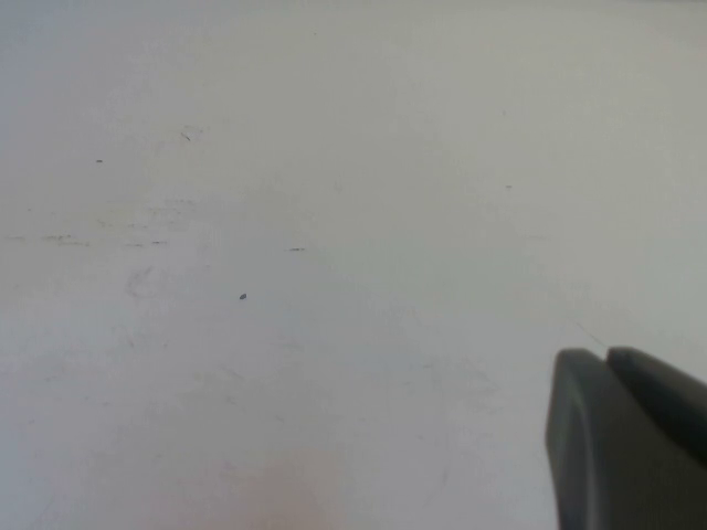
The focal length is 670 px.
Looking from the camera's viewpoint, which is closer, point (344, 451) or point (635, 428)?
point (635, 428)

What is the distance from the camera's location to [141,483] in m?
0.264

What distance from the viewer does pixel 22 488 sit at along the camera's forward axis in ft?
0.865

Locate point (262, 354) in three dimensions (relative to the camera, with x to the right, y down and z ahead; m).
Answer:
(-0.039, 0.040, 0.320)

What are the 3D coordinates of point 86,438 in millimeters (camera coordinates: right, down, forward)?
(-108, 70, 283)

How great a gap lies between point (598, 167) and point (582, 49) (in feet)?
0.538

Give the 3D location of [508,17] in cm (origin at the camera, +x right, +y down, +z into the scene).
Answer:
(14.3, -22.4, 58.8)

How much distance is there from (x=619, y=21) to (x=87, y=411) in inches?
20.86

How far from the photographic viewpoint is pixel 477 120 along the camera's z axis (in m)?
0.480

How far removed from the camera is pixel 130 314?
1.129 ft

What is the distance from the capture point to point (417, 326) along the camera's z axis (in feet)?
1.088

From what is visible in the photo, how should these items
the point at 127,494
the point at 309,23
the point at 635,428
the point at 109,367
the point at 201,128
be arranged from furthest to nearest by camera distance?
the point at 309,23 → the point at 201,128 → the point at 109,367 → the point at 127,494 → the point at 635,428

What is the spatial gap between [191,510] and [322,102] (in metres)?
0.334

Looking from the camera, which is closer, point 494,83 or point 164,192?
point 164,192

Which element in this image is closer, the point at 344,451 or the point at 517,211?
the point at 344,451

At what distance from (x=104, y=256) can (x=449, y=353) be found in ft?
0.661

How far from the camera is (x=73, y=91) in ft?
1.681

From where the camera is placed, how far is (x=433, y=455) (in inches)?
10.70

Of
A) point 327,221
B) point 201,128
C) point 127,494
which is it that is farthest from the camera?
point 201,128

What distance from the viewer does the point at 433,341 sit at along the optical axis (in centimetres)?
32.3

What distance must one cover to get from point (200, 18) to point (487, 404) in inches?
17.91

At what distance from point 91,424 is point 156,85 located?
1.028 ft

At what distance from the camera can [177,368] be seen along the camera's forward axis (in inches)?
12.38
